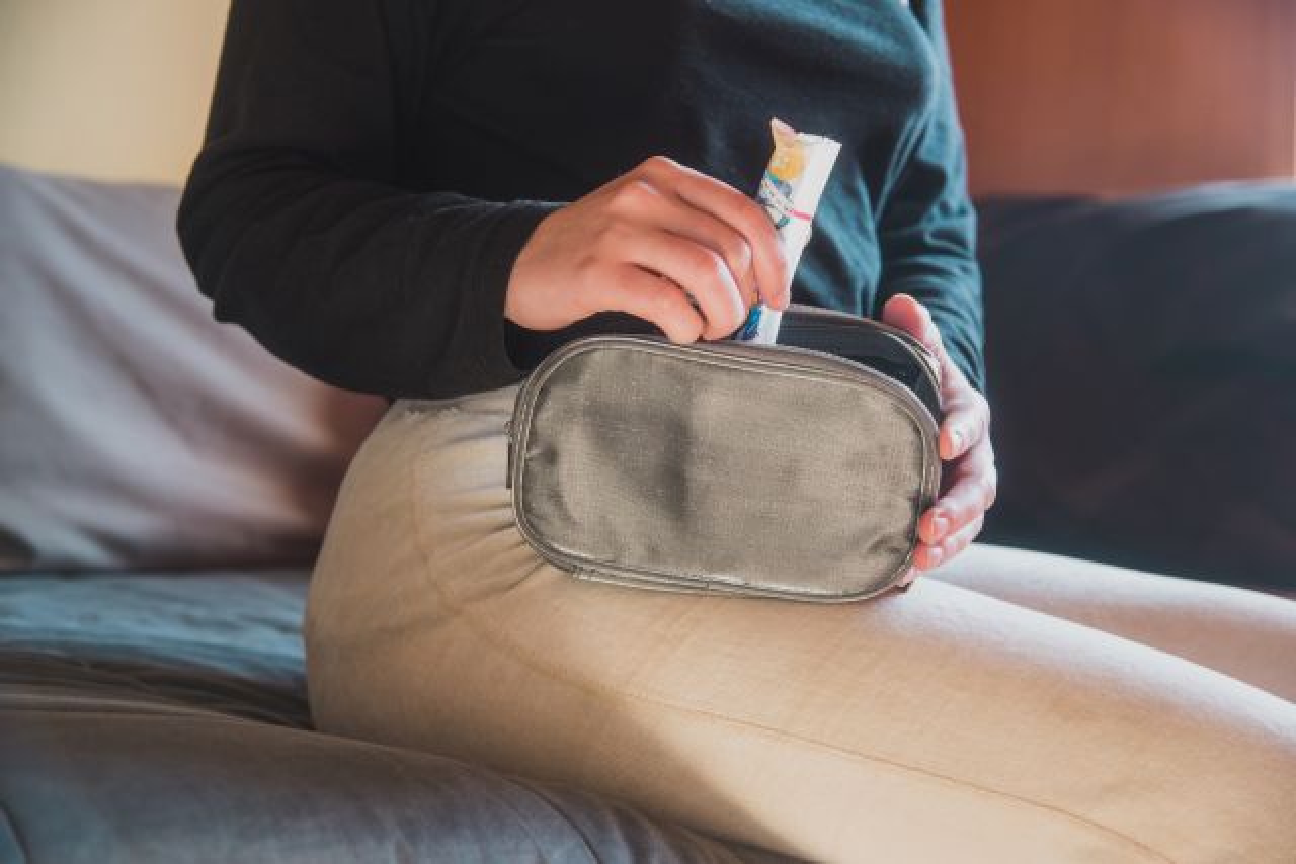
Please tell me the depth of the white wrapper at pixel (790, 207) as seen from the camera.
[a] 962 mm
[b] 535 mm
a
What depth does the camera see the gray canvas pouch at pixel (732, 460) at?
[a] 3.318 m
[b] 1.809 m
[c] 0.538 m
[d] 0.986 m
d
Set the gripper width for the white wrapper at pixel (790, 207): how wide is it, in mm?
25 mm
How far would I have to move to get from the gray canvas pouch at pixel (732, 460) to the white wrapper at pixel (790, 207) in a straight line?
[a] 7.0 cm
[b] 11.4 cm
b
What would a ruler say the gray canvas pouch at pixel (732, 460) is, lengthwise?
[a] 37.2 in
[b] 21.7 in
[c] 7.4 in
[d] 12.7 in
c
